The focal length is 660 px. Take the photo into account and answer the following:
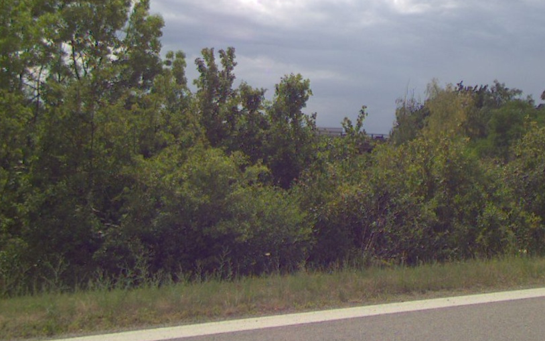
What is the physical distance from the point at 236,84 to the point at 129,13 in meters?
4.44

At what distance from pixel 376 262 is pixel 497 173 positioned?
4719 mm

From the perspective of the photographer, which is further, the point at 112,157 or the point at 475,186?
the point at 475,186

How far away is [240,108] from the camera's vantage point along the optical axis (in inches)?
678

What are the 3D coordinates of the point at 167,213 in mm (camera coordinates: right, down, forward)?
(-1837, 716, 11596)

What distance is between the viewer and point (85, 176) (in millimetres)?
12216

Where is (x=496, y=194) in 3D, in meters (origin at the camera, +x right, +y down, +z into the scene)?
(5.50, 0.56, 16.16)

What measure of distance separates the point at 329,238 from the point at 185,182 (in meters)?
3.25

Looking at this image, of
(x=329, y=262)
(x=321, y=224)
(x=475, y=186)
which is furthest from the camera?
(x=475, y=186)

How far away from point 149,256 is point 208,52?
339 inches

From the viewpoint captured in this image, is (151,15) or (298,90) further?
(151,15)

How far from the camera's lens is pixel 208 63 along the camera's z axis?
1850 centimetres

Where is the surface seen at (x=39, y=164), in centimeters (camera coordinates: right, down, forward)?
(-492, -13, 1393)

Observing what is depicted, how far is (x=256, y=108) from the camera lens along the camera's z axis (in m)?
17.2

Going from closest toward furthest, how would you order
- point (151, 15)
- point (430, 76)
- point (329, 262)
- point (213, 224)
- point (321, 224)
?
point (213, 224)
point (329, 262)
point (321, 224)
point (151, 15)
point (430, 76)

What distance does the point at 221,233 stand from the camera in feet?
39.1

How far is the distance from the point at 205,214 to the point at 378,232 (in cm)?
377

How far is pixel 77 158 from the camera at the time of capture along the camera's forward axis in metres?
12.0

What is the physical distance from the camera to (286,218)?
12196mm

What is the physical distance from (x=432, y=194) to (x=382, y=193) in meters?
1.11

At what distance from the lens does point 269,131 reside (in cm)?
1591

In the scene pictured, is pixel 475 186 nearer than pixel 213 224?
No

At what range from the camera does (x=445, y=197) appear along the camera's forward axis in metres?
15.7
